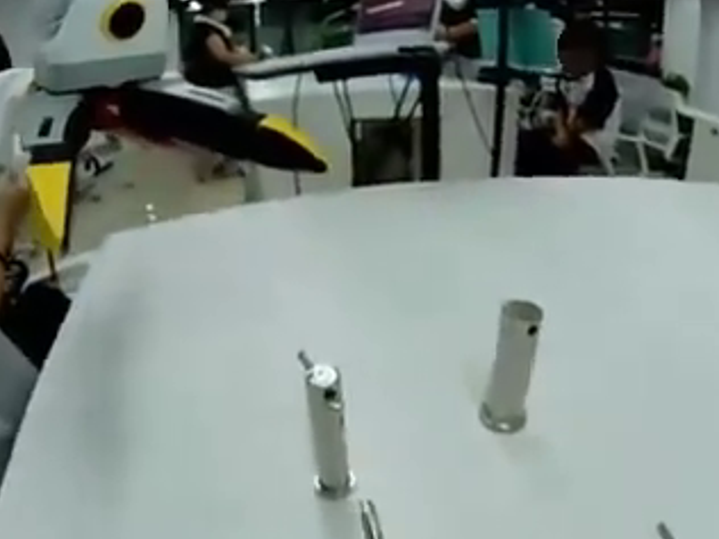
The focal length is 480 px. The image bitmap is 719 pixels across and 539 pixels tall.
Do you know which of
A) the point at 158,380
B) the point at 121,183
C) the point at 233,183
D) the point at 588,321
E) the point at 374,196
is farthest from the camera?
the point at 121,183

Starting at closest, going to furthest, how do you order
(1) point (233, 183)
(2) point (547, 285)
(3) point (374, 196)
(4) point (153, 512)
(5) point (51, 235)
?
(5) point (51, 235) → (4) point (153, 512) → (2) point (547, 285) → (3) point (374, 196) → (1) point (233, 183)

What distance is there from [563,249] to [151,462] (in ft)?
1.27

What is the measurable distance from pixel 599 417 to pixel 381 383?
12.5cm

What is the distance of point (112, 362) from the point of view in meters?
0.29

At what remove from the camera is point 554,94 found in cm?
220.2

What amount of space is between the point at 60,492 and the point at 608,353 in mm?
335

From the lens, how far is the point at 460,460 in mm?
210

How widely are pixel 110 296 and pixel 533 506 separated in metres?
0.37

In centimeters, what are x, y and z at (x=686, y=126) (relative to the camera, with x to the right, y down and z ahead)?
(237.2, -119.5, 287.0)

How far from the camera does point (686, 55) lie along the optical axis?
159.23 inches

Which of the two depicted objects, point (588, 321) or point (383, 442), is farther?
point (588, 321)

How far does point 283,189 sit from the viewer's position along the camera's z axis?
90.87 inches

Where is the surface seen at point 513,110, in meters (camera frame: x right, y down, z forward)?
(0.708, -0.770, 2.105)

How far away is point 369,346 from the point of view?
0.977 ft

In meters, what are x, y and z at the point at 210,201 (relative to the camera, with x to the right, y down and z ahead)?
(-1.046, -0.515, 3.316)

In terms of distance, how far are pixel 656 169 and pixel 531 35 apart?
1975 mm

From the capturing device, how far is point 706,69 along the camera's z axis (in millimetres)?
3875

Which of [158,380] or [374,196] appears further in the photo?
[374,196]

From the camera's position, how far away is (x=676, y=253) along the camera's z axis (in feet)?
1.43

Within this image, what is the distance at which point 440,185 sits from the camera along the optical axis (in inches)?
23.86

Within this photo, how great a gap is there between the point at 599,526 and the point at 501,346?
9.4 centimetres

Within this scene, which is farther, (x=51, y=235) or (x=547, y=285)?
(x=547, y=285)
